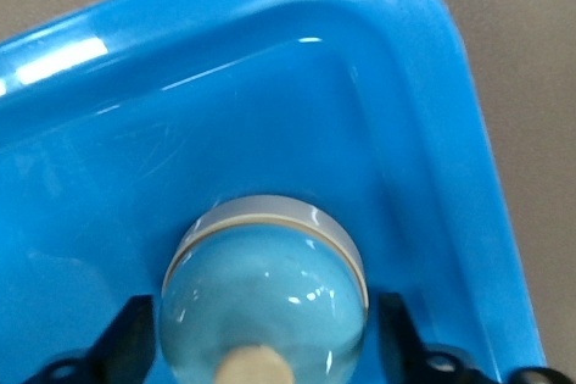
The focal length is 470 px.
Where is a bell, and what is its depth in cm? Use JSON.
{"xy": [263, 313], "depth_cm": 12.0}
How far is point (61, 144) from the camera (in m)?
0.142
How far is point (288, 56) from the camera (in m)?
0.132
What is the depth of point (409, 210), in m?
0.137
